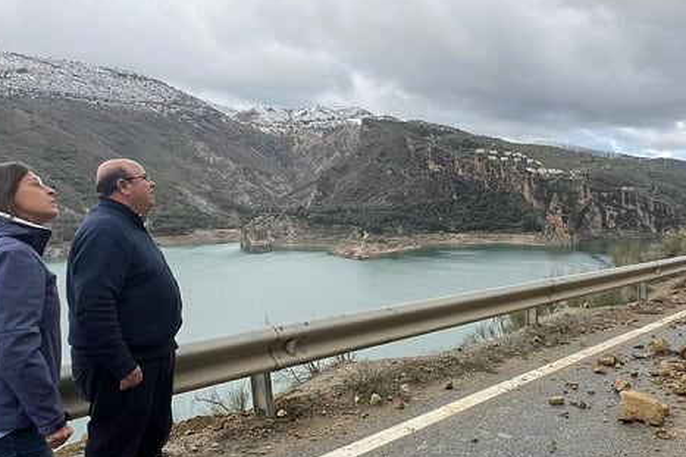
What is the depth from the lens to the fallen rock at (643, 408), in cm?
416.2
